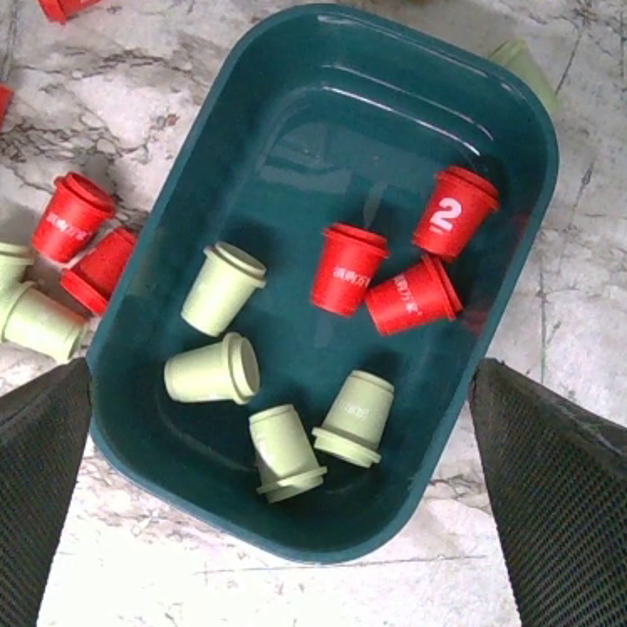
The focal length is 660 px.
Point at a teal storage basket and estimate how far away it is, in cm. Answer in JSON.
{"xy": [253, 114], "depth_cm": 35.8}
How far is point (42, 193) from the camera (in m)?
0.38
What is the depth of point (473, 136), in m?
0.35
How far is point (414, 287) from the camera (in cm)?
32.9
